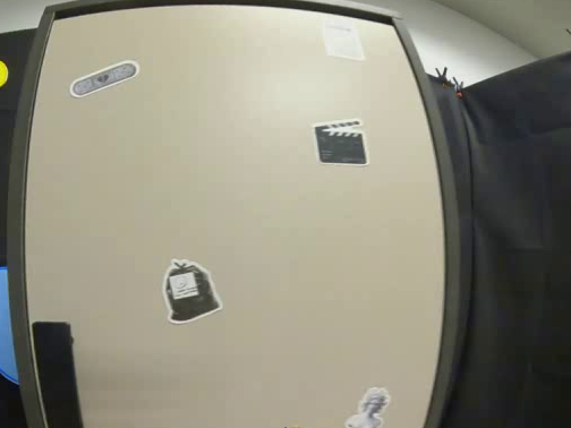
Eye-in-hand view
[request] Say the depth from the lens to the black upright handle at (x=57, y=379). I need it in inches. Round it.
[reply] 8
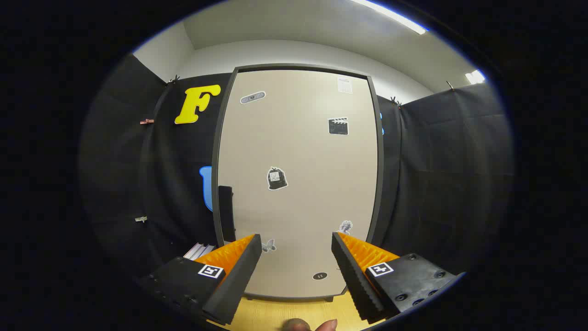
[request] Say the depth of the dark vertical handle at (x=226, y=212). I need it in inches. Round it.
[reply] 11
